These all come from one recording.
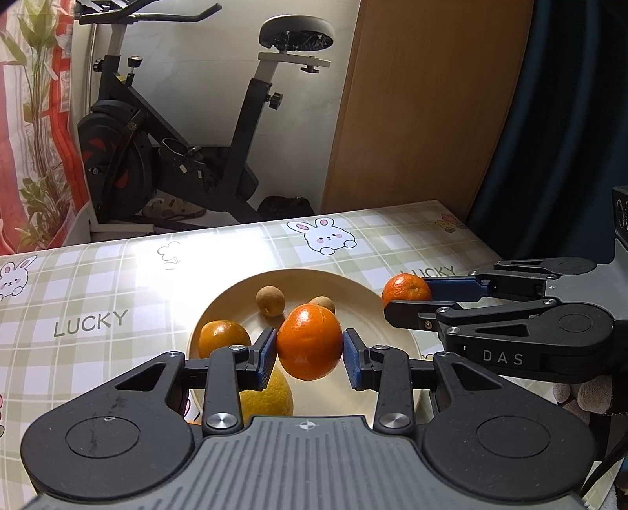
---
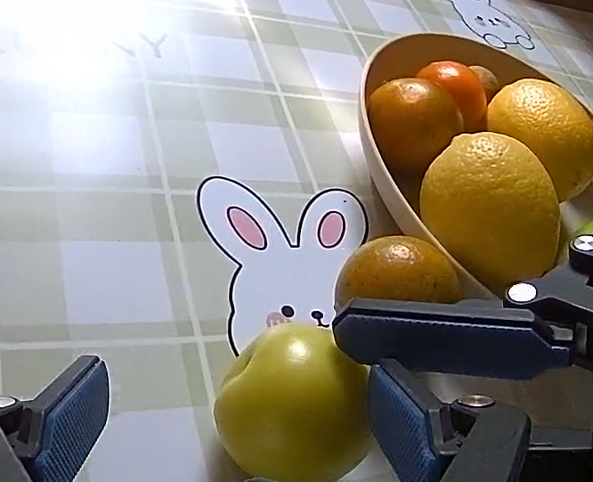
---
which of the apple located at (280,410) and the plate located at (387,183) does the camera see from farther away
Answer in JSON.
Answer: {"value": "plate"}
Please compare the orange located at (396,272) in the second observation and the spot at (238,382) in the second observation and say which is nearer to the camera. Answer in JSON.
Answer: {"value": "spot at (238,382) in the second observation"}
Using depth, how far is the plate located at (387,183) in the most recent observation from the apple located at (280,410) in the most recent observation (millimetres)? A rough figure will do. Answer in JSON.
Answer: {"value_mm": 120}
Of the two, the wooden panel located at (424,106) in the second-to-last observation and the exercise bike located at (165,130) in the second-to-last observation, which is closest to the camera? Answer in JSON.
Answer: {"value": "wooden panel"}
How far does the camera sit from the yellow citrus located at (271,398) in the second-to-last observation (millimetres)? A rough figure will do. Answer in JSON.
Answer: {"value_mm": 164}
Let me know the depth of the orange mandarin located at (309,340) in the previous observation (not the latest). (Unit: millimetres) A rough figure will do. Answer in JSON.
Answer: {"value_mm": 133}
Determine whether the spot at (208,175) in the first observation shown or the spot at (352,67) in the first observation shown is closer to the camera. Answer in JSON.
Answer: {"value": "spot at (352,67) in the first observation shown"}
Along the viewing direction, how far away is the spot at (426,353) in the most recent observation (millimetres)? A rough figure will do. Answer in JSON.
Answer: {"value_mm": 156}
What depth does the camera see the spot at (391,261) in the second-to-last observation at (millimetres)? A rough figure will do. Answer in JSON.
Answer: {"value_mm": 365}
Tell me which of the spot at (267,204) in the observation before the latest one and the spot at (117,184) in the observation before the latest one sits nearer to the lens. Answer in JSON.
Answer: {"value": "spot at (117,184) in the observation before the latest one"}
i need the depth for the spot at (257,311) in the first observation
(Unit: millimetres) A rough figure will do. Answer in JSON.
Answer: {"value_mm": 268}
